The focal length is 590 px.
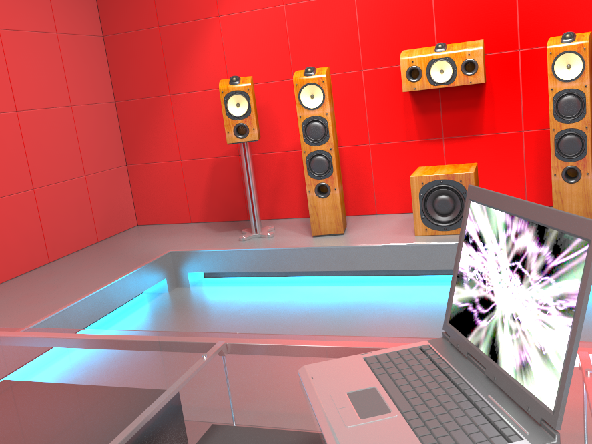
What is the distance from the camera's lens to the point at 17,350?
4.28 feet

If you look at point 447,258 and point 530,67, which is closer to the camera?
point 447,258

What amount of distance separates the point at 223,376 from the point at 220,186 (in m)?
3.56

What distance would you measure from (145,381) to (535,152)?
3269mm

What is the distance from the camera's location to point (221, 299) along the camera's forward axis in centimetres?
359

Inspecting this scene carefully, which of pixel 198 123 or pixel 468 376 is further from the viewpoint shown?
pixel 198 123

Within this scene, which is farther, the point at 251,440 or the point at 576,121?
the point at 576,121

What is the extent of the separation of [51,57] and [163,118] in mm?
882

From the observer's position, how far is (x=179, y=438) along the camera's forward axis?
0.88 metres

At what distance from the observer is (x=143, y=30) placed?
4.44 m

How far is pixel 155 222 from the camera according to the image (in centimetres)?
482

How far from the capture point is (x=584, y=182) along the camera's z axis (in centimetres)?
316

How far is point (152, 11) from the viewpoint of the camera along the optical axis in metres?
4.37

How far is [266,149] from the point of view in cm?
433

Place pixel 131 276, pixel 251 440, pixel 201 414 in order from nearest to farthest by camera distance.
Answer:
pixel 251 440 < pixel 201 414 < pixel 131 276

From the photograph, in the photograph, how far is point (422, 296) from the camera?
321cm

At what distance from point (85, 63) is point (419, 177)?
8.62 ft

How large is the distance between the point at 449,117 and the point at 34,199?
275 centimetres

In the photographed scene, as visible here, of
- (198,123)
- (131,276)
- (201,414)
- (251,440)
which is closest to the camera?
(251,440)

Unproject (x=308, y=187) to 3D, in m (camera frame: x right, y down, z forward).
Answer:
(0.08, -0.22, 3.69)

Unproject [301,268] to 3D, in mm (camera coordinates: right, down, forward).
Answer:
(33, 283, 3593)

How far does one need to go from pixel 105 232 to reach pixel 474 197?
3939 millimetres

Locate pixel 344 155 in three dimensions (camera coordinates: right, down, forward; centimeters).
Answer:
(34, -46, 414)
